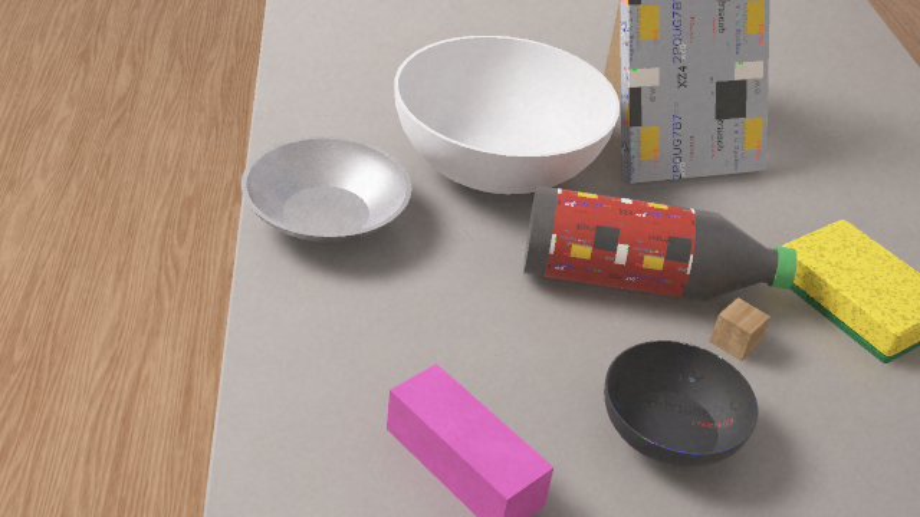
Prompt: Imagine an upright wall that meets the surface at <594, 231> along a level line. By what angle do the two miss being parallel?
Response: 47 deg.

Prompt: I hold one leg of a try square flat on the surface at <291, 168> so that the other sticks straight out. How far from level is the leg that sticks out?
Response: 48 deg.

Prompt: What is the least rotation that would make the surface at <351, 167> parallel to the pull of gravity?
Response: 48 deg.

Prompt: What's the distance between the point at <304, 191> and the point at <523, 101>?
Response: 222mm.

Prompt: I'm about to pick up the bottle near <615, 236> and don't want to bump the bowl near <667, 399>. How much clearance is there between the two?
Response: 66mm.

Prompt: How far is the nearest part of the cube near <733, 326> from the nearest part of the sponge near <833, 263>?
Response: 64mm.

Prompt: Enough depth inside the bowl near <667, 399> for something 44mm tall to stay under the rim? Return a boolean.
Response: False

